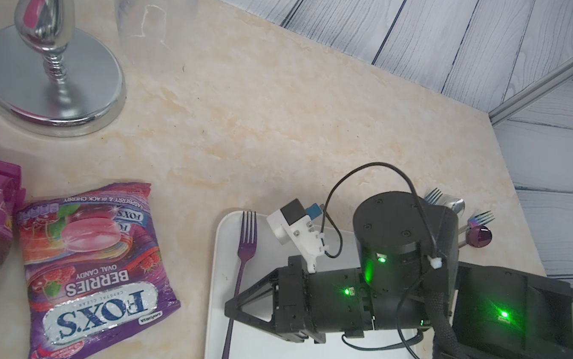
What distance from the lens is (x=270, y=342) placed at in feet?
1.07

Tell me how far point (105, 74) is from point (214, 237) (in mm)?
240

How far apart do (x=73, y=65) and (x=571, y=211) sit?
1.10 metres

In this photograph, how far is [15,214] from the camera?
252 mm

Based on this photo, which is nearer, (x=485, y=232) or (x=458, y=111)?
(x=485, y=232)

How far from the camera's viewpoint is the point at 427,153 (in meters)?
0.65

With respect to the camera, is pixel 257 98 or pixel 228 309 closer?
pixel 228 309

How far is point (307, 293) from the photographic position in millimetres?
267

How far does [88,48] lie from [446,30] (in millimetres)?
712

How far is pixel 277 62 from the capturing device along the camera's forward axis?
0.55m

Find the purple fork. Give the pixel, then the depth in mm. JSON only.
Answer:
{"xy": [247, 246], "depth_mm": 352}

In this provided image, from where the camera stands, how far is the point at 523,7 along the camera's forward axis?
0.70 meters

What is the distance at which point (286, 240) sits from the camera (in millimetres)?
332

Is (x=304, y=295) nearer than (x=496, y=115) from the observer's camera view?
Yes

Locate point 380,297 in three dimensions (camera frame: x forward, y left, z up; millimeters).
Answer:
(239, -77, -92)

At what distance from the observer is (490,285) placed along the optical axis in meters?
0.23

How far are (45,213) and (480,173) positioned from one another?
0.82 meters

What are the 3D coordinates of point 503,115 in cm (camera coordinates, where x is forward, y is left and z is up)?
(86.5, -58.2, 15.6)
